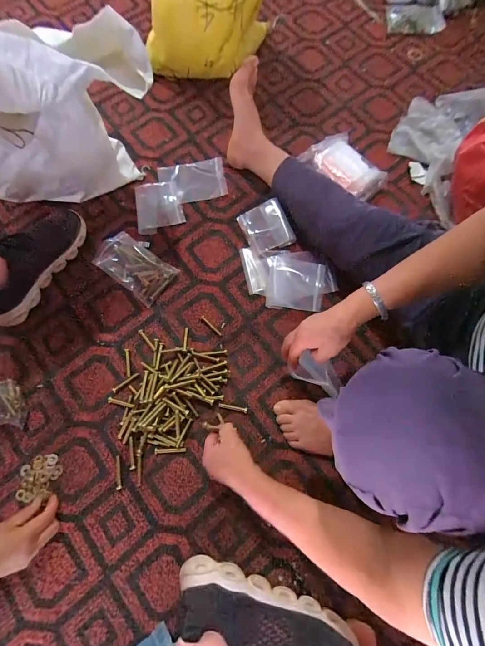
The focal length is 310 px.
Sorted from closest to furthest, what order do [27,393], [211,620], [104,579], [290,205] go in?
[211,620] < [104,579] < [27,393] < [290,205]

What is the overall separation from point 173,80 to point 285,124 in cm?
29.6

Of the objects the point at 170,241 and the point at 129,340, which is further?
the point at 170,241

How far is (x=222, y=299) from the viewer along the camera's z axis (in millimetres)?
618

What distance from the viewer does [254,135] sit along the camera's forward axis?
0.652 meters

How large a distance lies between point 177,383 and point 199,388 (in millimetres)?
39

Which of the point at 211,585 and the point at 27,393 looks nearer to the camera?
the point at 211,585

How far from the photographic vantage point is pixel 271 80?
0.795 metres

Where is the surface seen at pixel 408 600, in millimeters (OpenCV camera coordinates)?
(148, 248, 268)

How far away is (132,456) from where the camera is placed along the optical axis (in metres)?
0.524

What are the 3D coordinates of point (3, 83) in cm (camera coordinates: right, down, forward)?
(-27.9, -28.0, 36.2)

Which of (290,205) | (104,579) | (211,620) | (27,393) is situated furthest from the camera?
(290,205)

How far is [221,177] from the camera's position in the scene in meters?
0.681

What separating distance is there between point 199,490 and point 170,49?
1006 mm

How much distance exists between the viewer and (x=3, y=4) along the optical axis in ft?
2.825

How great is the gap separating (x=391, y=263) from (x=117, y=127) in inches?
27.00

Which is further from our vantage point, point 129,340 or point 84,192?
point 84,192

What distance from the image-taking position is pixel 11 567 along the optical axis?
435 mm

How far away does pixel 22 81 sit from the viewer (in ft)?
1.218

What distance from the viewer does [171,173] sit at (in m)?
0.703

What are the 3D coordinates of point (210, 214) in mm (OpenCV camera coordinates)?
(-70, -237, 670)

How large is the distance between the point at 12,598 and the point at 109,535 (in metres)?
0.162

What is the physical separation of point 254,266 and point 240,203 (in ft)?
0.510
